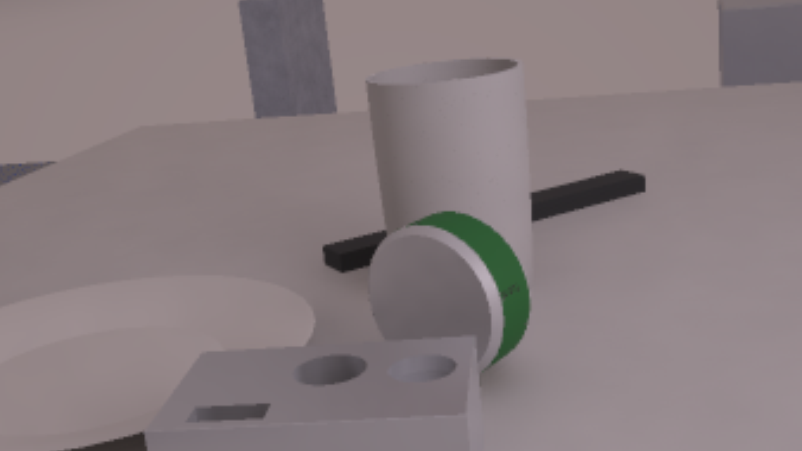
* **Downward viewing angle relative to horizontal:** 15°
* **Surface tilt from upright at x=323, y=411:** 88°
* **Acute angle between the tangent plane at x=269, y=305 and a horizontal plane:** 16°
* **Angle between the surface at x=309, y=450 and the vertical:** 0°
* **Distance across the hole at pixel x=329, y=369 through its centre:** 3.3 centimeters
